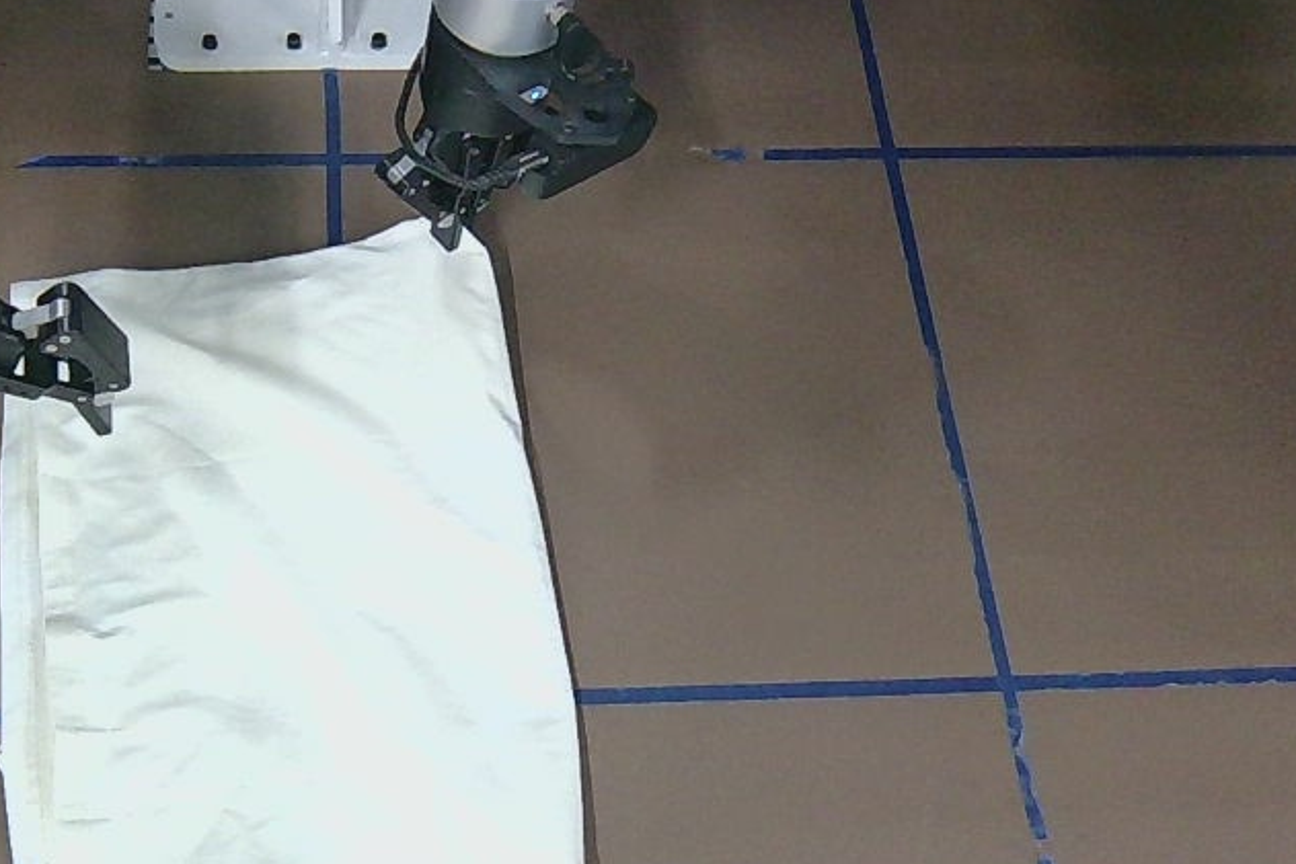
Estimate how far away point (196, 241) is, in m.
0.968
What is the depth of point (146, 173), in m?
0.984
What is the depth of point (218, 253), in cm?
96.3
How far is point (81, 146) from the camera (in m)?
0.993
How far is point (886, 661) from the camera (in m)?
0.858
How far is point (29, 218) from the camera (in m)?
0.965
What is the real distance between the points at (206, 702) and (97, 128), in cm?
43.8
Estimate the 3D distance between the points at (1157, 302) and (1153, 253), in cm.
4.9
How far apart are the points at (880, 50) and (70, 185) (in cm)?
60.4
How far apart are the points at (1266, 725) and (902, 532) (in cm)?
23.9
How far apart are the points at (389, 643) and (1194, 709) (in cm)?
48.6
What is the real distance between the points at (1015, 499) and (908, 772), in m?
0.207
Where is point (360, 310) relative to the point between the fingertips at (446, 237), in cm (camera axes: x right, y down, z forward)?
-5.6, 5.0, -1.2
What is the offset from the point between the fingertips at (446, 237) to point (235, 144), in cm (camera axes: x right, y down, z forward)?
-14.9, -8.0, 7.3
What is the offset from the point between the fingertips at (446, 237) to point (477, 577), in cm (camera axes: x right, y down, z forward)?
1.8, 22.1, -7.5
